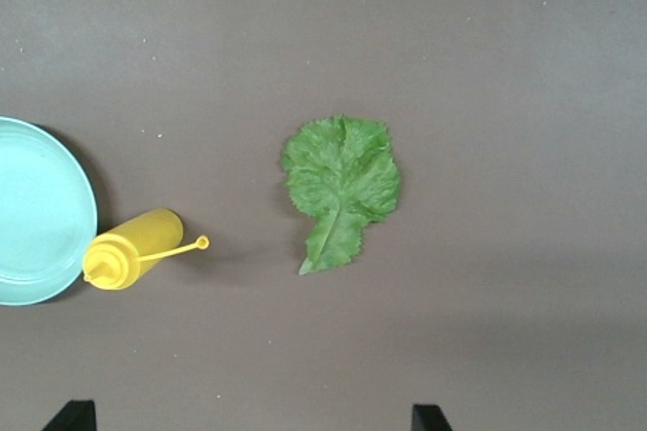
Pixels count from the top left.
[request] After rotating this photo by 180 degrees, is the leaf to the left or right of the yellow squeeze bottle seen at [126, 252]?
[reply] left
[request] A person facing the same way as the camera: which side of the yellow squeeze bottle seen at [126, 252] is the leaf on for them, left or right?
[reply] right
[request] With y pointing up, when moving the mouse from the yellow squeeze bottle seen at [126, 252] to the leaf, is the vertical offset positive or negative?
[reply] positive
